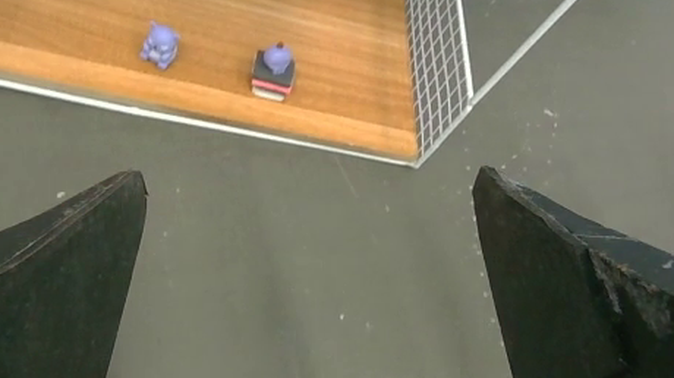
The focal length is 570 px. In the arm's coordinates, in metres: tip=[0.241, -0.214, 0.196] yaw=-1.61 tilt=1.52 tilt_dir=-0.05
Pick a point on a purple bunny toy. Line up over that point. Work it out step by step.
Purple bunny toy: pixel (160, 47)
Where the gripper would land: (194, 355)
Error right in the picture ≈ -0.048 m
Error up in the picture ≈ 0.162 m
Picture right, in the arm's axes = (cos(yaw), sin(yaw)) = (cos(-1.61), sin(-1.61)) = (-0.039, -0.999)
Picture up, in the arm's axes = (-sin(yaw), cos(yaw)) = (0.999, -0.039)
Move = error right × picture right + error up × picture up = -0.048 × (-0.039, -0.999) + 0.162 × (0.999, -0.039) = (0.164, 0.042) m
Target = tip + move = (0.241, -0.214) + (0.164, 0.042) = (0.405, -0.172) m
Length of the move = √(0.164² + 0.042²) = 0.169 m
Lined up before the move (within 0.02 m)? 0.169 ≥ 0.02, so no
